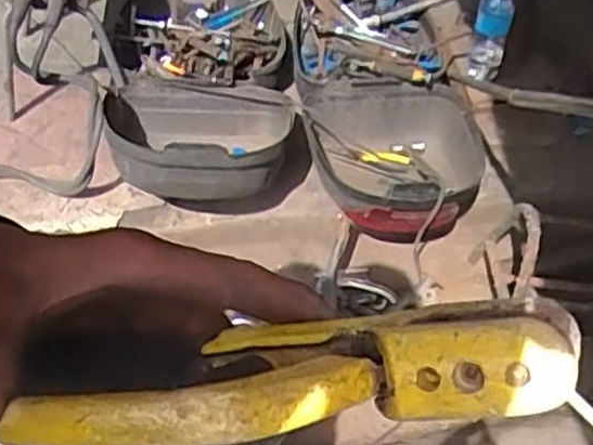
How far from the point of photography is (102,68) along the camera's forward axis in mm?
1642

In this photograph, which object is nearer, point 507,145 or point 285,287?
point 285,287

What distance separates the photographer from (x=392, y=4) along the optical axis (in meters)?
1.838

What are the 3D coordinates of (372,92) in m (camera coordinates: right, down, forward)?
(0.167, -0.286, 1.709)

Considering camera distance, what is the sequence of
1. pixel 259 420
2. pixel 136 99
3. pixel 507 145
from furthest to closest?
pixel 507 145 > pixel 136 99 > pixel 259 420

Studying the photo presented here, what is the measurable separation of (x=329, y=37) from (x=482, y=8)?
34.8 centimetres

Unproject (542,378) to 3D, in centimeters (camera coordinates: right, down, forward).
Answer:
(6.9, 4.4, 21.8)

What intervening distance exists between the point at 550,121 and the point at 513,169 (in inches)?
5.51

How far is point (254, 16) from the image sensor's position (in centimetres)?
173.6

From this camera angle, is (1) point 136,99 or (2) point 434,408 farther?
(1) point 136,99

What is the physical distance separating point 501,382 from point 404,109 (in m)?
1.524

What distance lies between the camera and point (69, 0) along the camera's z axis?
141.0cm

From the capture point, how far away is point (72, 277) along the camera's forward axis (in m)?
0.284

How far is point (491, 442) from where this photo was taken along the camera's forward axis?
1456 mm

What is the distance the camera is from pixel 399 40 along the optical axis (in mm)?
1804

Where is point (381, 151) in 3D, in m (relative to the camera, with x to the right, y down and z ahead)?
(0.187, -0.158, 1.714)

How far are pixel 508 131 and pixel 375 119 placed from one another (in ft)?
1.036

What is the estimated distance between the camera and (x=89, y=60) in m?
1.732

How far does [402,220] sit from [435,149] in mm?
238

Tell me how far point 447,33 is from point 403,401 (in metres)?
1.695

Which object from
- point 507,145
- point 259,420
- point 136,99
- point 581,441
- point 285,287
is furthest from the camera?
point 507,145

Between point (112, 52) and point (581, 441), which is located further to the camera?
point (112, 52)

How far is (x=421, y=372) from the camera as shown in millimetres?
231
